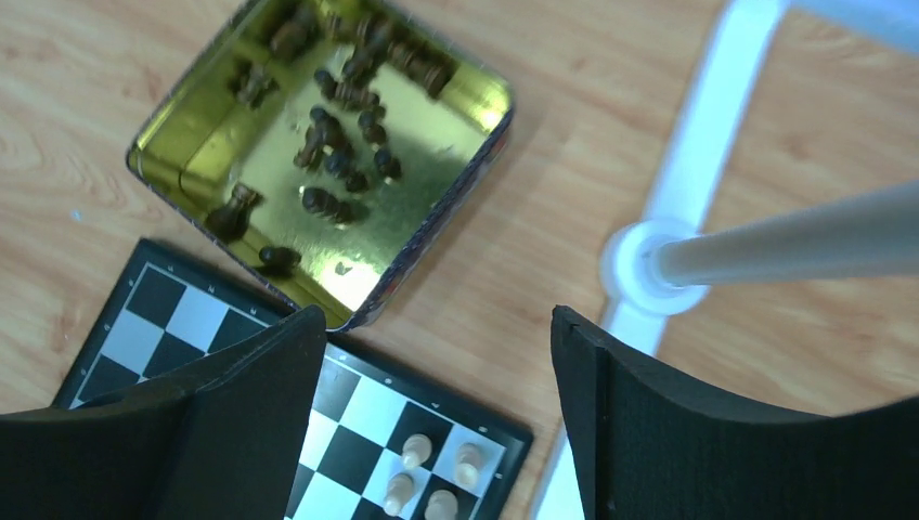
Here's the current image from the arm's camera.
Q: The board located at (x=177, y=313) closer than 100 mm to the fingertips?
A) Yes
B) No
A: B)
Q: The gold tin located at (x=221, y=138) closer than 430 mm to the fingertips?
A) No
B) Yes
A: B)
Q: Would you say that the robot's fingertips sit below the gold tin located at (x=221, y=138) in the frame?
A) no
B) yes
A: B)
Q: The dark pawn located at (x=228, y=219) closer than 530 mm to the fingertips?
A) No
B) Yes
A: B)
